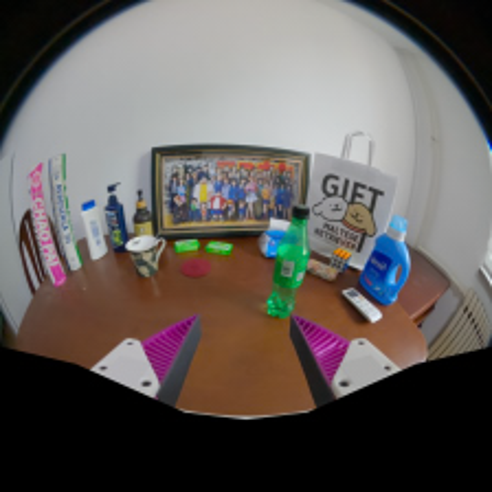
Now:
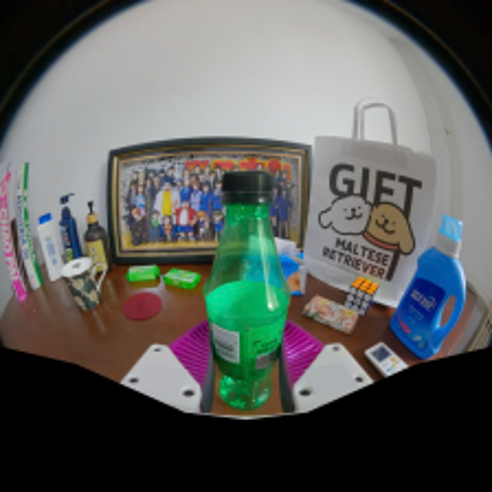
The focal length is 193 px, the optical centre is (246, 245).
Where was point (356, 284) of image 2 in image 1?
[336, 252]
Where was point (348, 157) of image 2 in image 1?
[335, 170]
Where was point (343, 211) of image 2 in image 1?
[329, 206]
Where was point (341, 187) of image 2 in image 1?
[329, 190]
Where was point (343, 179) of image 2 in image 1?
[331, 184]
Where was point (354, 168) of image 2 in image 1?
[339, 178]
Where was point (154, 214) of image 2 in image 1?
[193, 200]
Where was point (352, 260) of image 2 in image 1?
[334, 237]
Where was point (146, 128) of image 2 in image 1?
[181, 130]
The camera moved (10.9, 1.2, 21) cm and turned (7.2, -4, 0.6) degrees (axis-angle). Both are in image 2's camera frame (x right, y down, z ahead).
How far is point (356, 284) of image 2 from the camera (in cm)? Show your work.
Match in image 1: (336, 252)
Lens distortion: too large to triangulate
Depth by eye ≈ 33.7 cm
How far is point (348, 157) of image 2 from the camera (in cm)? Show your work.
Match in image 1: (335, 170)
Lens distortion: too large to triangulate
Depth by eye ≈ 34.4 cm
